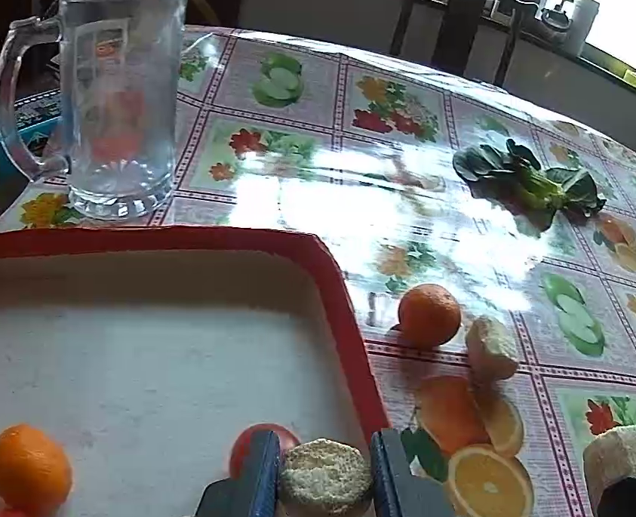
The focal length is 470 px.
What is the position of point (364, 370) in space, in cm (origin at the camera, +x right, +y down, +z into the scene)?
(2.1, 5.0, 20.3)

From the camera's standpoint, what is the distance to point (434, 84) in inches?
20.30

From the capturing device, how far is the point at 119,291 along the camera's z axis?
0.780ft

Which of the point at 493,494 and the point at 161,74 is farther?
the point at 161,74

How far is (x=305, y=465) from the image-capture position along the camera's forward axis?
0.106 meters

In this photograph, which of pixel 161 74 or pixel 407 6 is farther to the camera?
pixel 407 6

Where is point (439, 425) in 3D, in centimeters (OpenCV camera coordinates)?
(6.2, 8.3, 21.8)

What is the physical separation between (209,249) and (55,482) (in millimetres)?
153

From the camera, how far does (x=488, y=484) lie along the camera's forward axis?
0.194 metres

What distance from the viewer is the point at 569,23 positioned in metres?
1.412

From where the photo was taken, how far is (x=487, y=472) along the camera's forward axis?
7.86 inches

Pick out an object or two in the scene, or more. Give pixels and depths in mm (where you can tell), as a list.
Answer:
- glass mug (117, 100)
- round crumbly chunk (326, 482): 101 mm

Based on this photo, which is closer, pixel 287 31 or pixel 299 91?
pixel 299 91

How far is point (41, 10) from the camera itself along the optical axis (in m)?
1.396

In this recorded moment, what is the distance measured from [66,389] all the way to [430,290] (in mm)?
194

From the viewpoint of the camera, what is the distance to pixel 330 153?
40.8 centimetres

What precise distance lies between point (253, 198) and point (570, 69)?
165.3 centimetres

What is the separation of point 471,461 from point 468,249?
0.183 metres
